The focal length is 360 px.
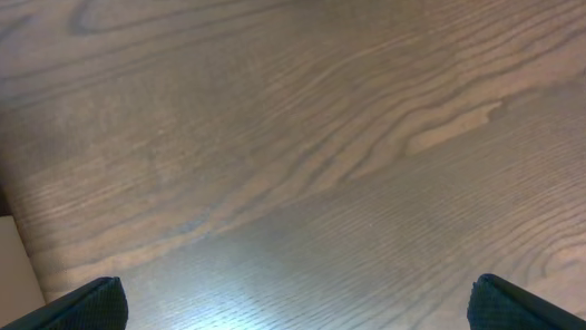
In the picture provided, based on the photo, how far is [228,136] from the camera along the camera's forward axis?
0.382 meters

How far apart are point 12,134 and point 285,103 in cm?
28.5

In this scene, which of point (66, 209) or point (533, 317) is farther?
point (66, 209)

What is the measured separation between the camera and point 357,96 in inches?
15.36

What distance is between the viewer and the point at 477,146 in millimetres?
392

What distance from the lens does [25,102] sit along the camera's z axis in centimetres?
37.5

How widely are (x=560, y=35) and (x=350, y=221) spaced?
0.319 m

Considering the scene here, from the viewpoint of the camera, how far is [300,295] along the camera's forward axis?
375mm

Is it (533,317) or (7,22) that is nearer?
(533,317)

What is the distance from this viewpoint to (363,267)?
0.380m

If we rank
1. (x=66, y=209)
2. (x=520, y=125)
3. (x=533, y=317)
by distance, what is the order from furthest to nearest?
(x=520, y=125), (x=66, y=209), (x=533, y=317)

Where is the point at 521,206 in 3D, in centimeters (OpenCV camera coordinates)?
(25.1, 4.6, 39.0)

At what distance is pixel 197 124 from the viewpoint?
381mm

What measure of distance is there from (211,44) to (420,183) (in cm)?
26.9

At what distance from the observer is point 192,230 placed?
0.375 m

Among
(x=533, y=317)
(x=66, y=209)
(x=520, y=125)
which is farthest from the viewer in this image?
(x=520, y=125)

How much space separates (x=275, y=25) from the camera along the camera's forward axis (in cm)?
39.1

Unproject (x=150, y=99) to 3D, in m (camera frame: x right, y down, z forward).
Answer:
(-0.149, -0.068, 0.381)

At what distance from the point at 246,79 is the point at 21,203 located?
26.5cm

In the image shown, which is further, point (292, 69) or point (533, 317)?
point (292, 69)

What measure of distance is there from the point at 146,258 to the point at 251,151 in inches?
6.08

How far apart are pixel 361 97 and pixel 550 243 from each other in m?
0.262

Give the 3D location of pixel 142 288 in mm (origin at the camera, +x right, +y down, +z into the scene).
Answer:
(-155, 127, 369)
